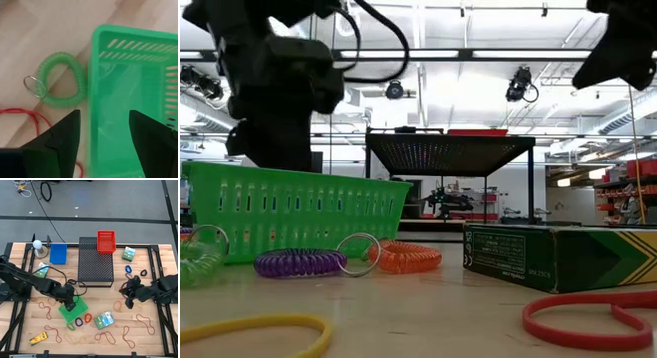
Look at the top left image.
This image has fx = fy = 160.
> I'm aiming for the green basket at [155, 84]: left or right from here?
right
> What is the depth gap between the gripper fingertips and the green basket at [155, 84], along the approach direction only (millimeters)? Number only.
74
